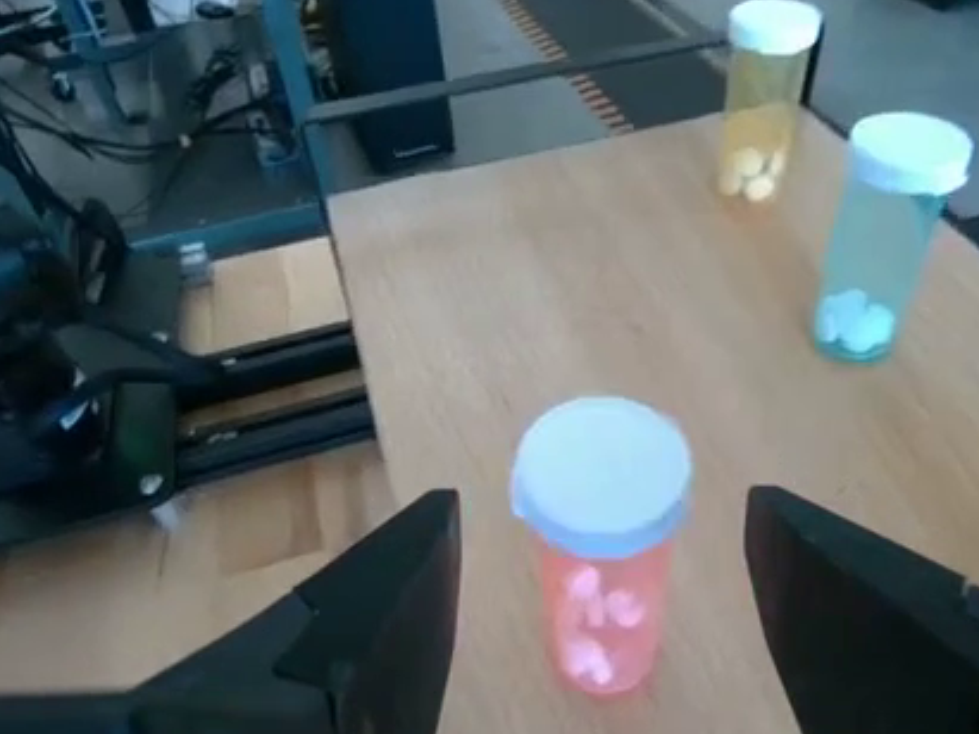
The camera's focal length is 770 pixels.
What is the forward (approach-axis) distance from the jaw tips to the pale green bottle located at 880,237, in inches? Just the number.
3.8

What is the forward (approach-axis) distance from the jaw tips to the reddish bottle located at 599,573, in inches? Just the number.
0.4

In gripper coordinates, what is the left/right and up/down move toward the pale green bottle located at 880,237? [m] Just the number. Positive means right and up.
(0.073, 0.023)

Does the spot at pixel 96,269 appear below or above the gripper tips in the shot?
above

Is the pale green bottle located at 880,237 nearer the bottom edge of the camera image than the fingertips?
no

